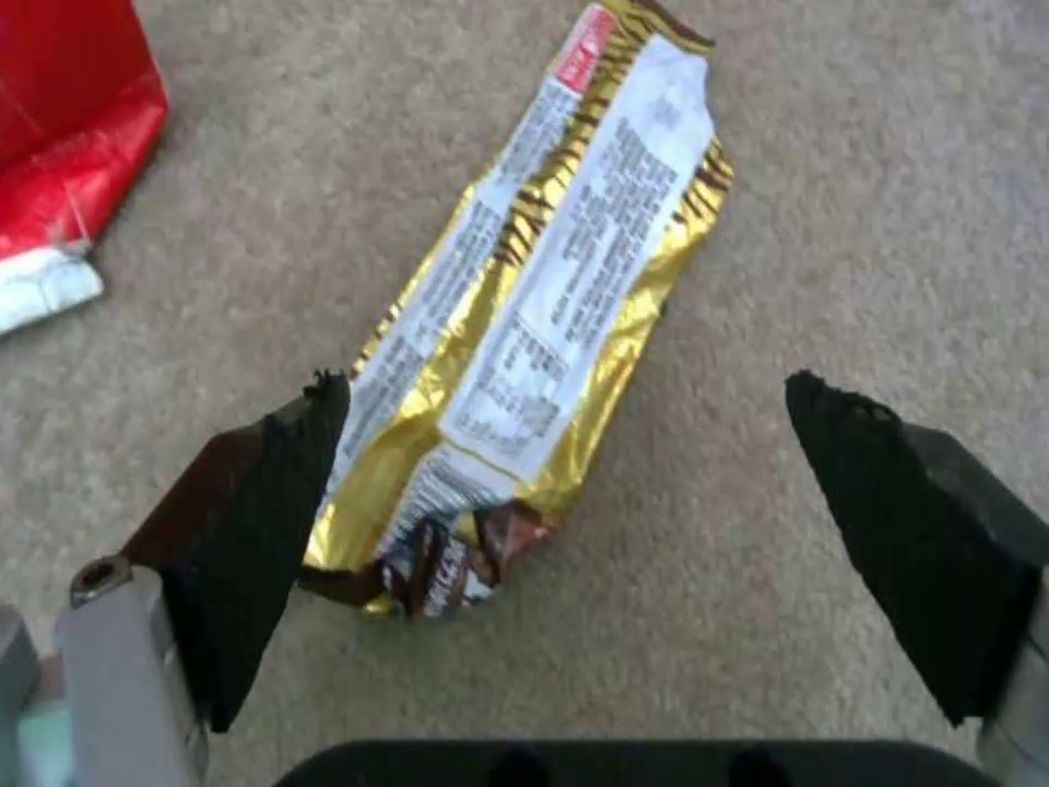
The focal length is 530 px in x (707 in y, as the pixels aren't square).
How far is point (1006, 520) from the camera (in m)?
0.075
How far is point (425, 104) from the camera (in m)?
0.188
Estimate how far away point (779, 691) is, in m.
0.153
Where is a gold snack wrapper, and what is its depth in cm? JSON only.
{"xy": [493, 373], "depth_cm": 16.8}
